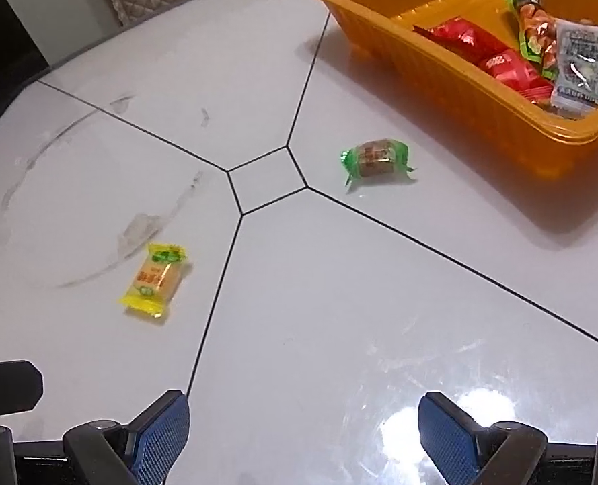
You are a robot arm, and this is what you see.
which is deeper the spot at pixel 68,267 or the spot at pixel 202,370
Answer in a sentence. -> Of the spot at pixel 68,267 and the spot at pixel 202,370, the more remote from the camera is the spot at pixel 68,267.
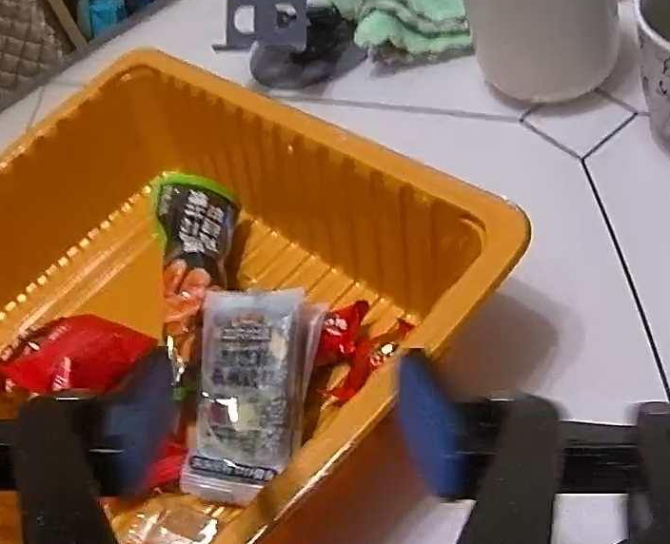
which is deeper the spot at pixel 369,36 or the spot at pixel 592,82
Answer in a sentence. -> Of the spot at pixel 369,36 and the spot at pixel 592,82, the more remote from the camera is the spot at pixel 369,36.
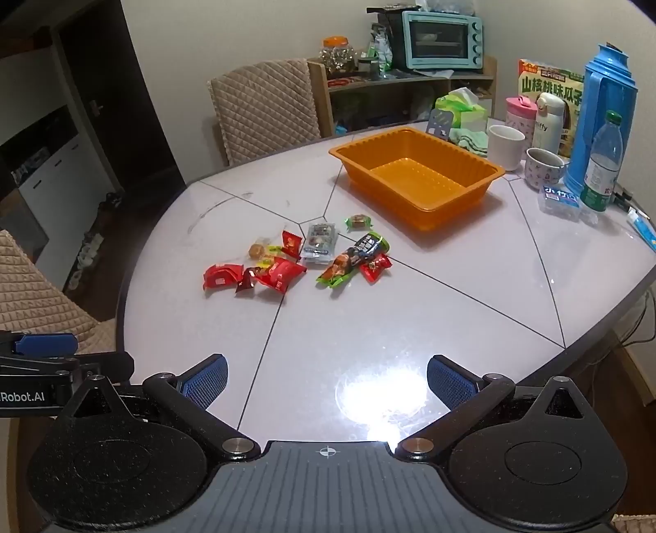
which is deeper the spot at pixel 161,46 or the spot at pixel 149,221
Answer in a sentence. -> Of the spot at pixel 161,46 and the spot at pixel 149,221, the more remote from the camera is the spot at pixel 149,221.
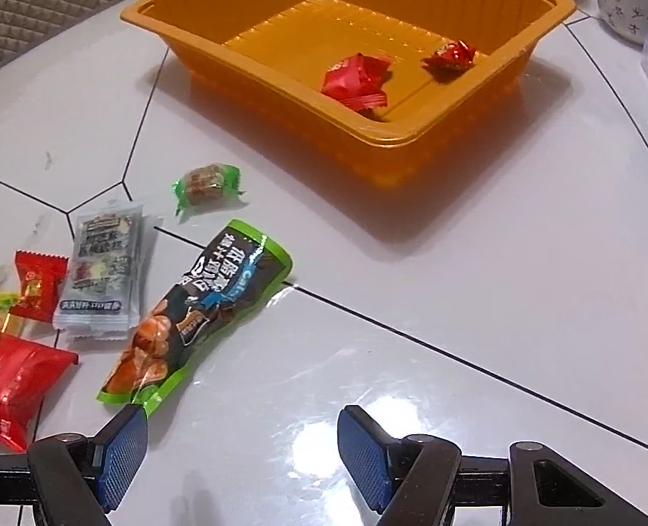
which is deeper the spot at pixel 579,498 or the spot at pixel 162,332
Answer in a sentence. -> Of the spot at pixel 579,498 and the spot at pixel 162,332, the more remote from the camera is the spot at pixel 162,332.
